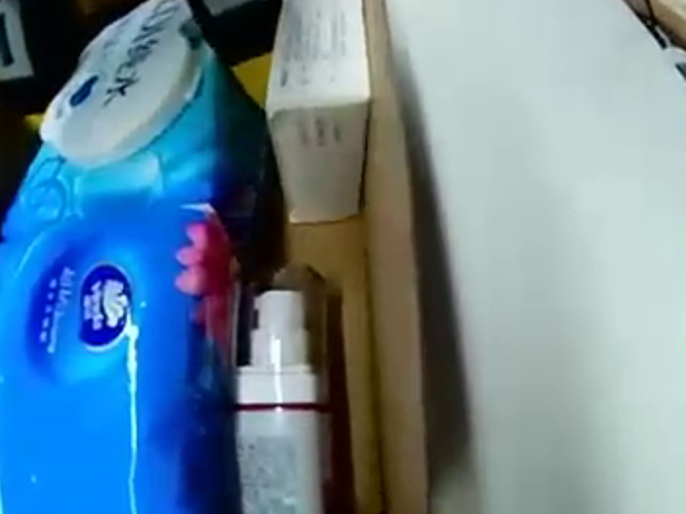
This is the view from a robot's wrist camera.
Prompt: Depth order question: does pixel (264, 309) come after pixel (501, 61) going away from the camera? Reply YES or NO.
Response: NO

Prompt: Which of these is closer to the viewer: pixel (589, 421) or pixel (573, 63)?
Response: Pixel (589, 421)

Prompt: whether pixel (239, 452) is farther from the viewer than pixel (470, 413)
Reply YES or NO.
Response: NO

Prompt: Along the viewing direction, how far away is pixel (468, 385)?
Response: 138 mm

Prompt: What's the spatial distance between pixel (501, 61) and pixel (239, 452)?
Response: 234 mm

